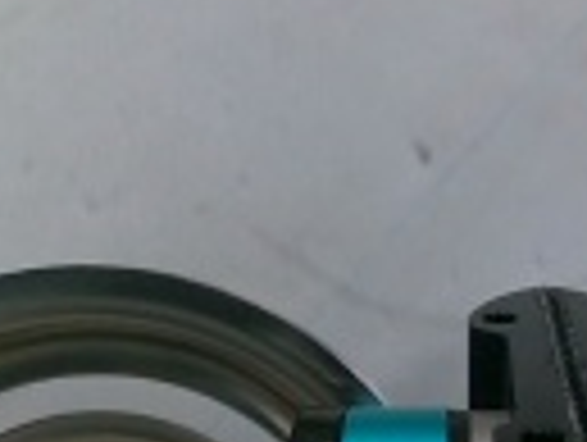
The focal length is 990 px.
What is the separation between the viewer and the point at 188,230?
0.421 feet

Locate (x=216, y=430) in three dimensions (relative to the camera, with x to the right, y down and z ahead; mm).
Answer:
(-7, 21, 98)

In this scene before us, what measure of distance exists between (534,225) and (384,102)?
27 millimetres

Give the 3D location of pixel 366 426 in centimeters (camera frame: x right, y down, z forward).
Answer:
(0.6, 1.7, 7.9)

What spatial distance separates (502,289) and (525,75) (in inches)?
1.28

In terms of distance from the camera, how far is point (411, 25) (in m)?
0.141

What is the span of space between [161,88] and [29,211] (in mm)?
24

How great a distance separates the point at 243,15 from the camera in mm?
143

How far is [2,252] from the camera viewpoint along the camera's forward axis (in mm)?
128

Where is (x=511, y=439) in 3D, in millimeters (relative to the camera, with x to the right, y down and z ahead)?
(17, 17, 73)

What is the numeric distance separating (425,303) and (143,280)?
0.035 m

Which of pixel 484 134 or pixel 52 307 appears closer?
pixel 52 307

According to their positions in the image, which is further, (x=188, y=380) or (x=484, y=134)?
(x=484, y=134)

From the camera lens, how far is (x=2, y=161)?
0.135m

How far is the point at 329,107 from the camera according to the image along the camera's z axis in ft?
0.443

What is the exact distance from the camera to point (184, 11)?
5.68 inches

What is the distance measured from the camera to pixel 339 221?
127 millimetres

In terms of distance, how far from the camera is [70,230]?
12.9 centimetres

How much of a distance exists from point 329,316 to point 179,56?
0.044 metres
